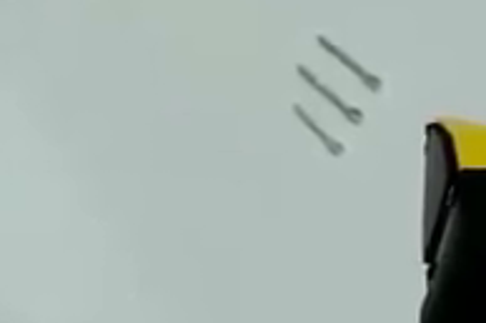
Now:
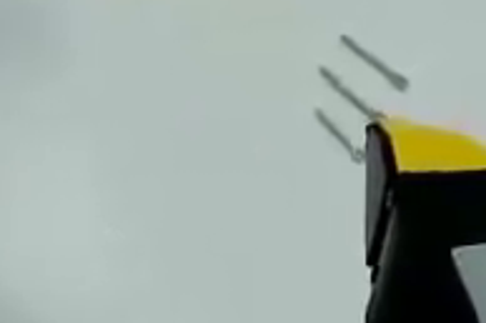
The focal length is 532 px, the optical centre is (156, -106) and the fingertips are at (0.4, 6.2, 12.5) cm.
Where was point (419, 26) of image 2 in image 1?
[392, 30]
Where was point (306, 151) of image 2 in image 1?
[288, 149]
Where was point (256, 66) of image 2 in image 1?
[238, 64]
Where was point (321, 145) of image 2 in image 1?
[301, 141]
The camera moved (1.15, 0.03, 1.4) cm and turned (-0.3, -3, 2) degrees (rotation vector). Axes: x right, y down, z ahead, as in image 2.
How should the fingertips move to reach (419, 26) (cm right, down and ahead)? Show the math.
Match in image 1: (392, 30)
Lens distortion: too large to triangulate
Estimated depth ~ 29.0 cm
Right of the camera ~ 16.1 cm
Down from the camera ~ 8.1 cm
From the fingertips = (right, down, depth) - fingertips = (16.1, 8.1, 29.0) - (0.4, 6.2, 12.5) = (15.7, 1.9, 16.5) cm
Between the fingers? no
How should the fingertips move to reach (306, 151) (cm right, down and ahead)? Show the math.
Match in image 1: (288, 149)
Lens distortion: too large to triangulate
Estimated depth ~ 22.2 cm
Right of the camera ~ 7.1 cm
Down from the camera ~ 12.1 cm
From the fingertips = (right, down, depth) - fingertips = (7.1, 12.1, 22.2) - (0.4, 6.2, 12.5) = (6.7, 5.9, 9.7) cm
Between the fingers? no
